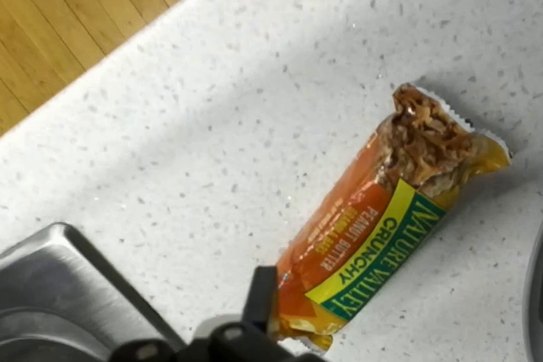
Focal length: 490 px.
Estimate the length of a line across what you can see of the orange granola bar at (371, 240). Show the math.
Actual size ≈ 12.0 cm
Endpoints: (302, 338), (459, 117)
Size in pixels = √((459 - 302)² + (338 - 117)²) = 271 px
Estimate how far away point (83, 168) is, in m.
0.220
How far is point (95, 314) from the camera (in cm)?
25.0
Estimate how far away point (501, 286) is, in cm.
23.2
